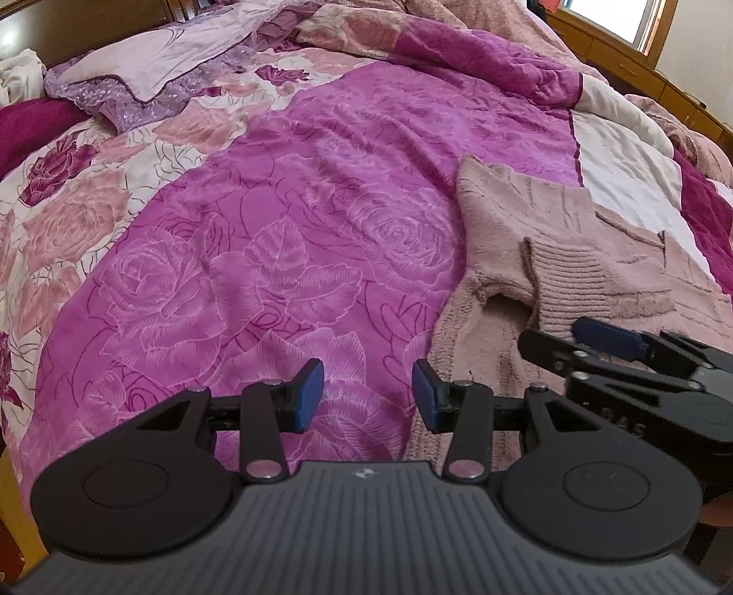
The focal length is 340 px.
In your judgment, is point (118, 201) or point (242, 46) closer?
point (118, 201)

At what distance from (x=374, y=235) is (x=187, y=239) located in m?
0.141

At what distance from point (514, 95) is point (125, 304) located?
0.712 metres

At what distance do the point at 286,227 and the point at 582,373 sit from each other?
0.712 ft

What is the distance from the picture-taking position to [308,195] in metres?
0.282

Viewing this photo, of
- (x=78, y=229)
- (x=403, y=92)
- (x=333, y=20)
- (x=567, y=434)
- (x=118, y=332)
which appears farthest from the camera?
(x=333, y=20)

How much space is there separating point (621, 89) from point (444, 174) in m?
2.382

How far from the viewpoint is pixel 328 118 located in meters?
0.368

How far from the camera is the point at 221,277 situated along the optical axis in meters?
0.212

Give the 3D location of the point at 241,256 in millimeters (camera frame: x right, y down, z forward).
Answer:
(-87, -21, 226)

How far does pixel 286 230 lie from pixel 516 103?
55.9 cm

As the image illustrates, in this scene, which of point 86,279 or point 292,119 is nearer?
point 86,279

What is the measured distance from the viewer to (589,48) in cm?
146.4

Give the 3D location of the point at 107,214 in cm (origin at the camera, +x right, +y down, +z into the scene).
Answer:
(-22.4, -6.3, 22.9)

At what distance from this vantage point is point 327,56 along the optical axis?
569 millimetres

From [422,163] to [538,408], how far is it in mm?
299

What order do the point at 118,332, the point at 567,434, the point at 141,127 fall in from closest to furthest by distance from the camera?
the point at 567,434 → the point at 118,332 → the point at 141,127

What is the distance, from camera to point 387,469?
0.198 ft

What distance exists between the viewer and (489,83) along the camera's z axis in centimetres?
55.9

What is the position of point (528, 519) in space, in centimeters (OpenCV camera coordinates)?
(2.7, 3.9, 4.3)

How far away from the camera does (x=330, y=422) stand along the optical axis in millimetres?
165

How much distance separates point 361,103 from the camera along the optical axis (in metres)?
0.439

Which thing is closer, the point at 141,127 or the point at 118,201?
the point at 118,201
